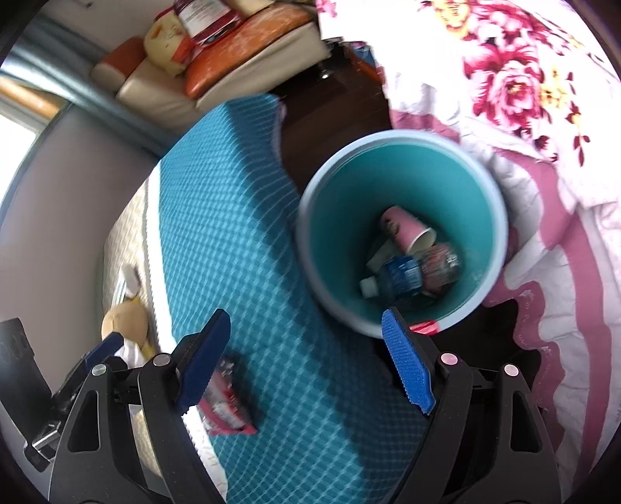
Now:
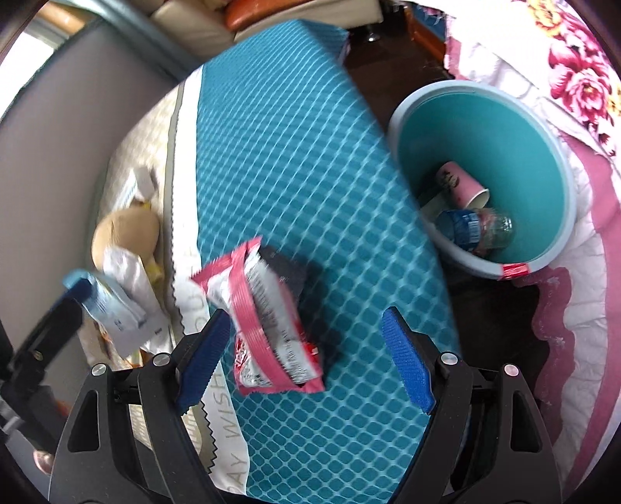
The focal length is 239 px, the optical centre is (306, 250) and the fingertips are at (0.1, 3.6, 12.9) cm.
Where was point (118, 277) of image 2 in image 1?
[124, 358]
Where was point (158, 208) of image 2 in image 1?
[144, 302]
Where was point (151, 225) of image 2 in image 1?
[141, 318]
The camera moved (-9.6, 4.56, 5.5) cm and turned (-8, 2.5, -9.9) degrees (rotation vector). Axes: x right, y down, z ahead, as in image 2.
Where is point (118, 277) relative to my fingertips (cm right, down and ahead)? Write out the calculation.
Same point in image 1: (124, 358)
Lens distortion: too large to triangulate
Estimated depth: about 18.5 cm
Right of the camera: about -18.8 cm
Down from the camera: about 2.7 cm
From the fingertips = (right, down, depth) - fingertips = (-18.8, 2.7, 18.5) - (0.1, 3.6, 12.9) = (-18.9, -0.9, 5.6) cm
Between the fingers? no
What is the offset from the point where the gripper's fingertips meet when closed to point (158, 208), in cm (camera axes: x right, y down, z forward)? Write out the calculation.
Same point in image 1: (144, 302)
Lens distortion: too large to triangulate
Estimated depth: about 25.2 cm
Right of the camera: about -18.2 cm
Down from the camera: about -5.2 cm
From the fingertips = (right, down, depth) - fingertips = (-18.2, -5.2, 25.2) - (0.1, 3.6, 12.9) = (-18.3, -8.8, 12.3) cm
Between the fingers? no
